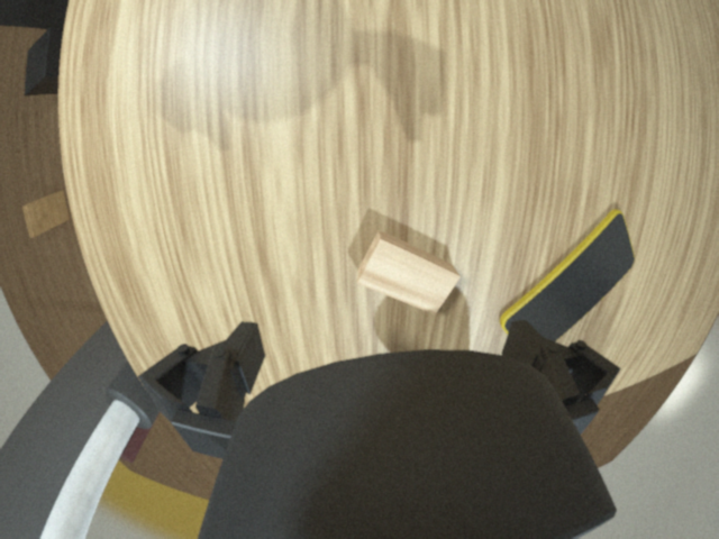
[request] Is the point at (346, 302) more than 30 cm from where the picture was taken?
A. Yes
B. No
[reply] B.
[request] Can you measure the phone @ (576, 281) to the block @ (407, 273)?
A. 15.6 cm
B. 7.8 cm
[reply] A.
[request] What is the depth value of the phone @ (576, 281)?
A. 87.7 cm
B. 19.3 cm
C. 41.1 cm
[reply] B.
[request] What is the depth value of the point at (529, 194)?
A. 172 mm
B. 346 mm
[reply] A.
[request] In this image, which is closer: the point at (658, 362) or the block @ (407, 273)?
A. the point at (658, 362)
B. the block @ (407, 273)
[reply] B.
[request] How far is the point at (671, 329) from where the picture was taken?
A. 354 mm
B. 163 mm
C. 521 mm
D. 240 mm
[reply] D.
